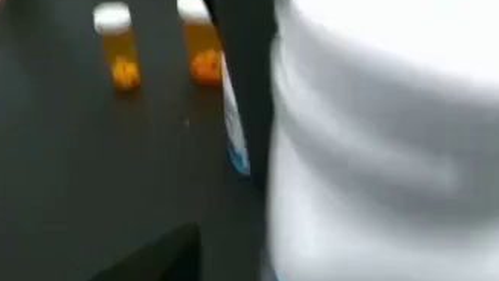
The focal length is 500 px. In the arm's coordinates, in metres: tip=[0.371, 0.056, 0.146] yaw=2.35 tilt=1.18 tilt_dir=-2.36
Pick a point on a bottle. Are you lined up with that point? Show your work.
Bottle: at (428, 185)
Going straight down, the gripper lands: below the image
Gap right in the image ≈ 0.007 m
Gap up in the image ≈ -0.030 m, ignoring height (the point only appears above the landing spot because of the viewpoint)
Image right, in the arm's axes = (cos(yaw), sin(yaw)) = (cos(2.35), sin(2.35)) = (-0.703, 0.711)
Image up, in the arm's axes = (-sin(yaw), cos(yaw)) = (-0.711, -0.703)
Move = gap right × image right + gap up × image up = 0.007 × (-0.703, 0.711) + (-0.030) × (-0.711, -0.703) = (0.016, 0.026) m
New position = tip + move = (0.371, 0.056) + (0.016, 0.026) = (0.387, 0.082) m
Distance to move = √(0.016² + 0.026²) = 0.031 m
Lined up (within 0.02 m)? 0.031 ≥ 0.02, so no
